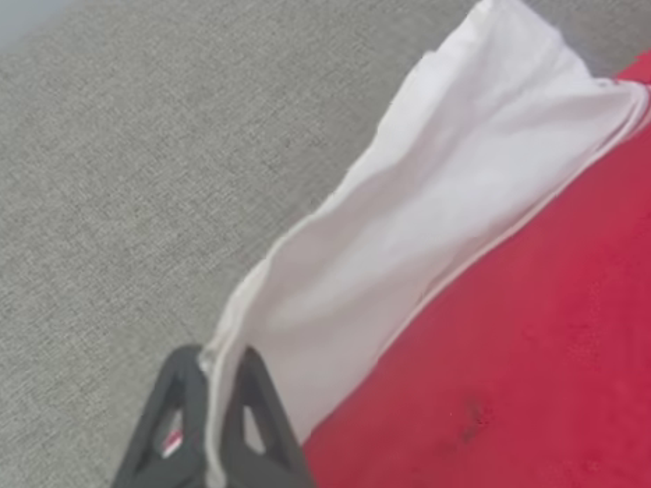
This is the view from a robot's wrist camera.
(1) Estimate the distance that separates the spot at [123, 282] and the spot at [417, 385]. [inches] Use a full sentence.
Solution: In the real scene, the spot at [123, 282] and the spot at [417, 385] are separated by 4.6 in, point to point.
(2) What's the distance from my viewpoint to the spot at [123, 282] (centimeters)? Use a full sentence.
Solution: The camera sees the spot at [123, 282] at a depth of 26.0 cm.
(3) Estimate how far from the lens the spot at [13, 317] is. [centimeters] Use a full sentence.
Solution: In this image, the depth of the spot at [13, 317] is roughly 25.6 cm.
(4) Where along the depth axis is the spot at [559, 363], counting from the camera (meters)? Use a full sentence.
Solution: From where the picture was taken, the spot at [559, 363] is about 0.234 m away.
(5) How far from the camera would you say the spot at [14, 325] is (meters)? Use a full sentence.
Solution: The spot at [14, 325] is at a depth of 0.254 m.
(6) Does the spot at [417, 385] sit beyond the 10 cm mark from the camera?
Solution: yes
